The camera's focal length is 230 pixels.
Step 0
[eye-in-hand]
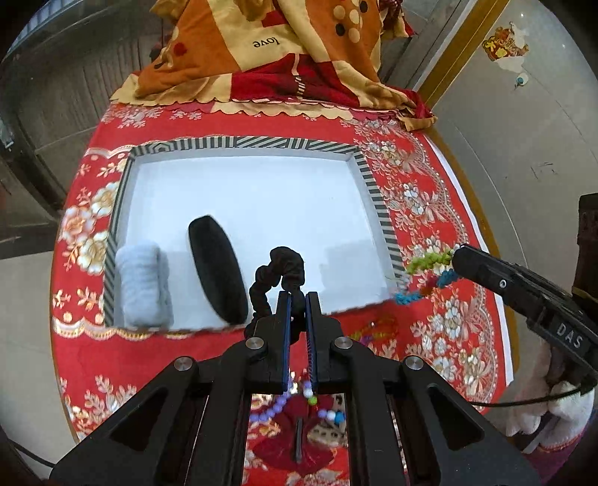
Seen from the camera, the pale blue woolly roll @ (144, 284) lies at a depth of 6.9 inches.
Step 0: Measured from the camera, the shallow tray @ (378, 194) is 11.5 inches away.
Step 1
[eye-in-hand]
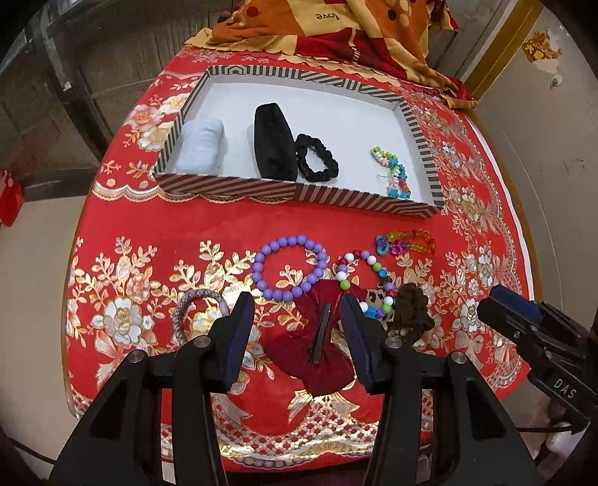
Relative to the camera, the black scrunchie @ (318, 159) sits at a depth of 10.4 inches.
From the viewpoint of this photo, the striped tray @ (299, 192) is 8.7 inches away.
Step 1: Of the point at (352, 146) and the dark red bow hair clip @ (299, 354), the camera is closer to the dark red bow hair clip @ (299, 354).
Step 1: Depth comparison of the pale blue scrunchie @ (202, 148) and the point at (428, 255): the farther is the point at (428, 255).
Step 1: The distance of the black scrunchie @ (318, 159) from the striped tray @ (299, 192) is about 2.8 inches.
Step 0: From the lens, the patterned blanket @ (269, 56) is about 14.1 inches away.
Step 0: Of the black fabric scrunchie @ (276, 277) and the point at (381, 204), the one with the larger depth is the point at (381, 204).
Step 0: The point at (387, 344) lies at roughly 9.9 inches from the camera.
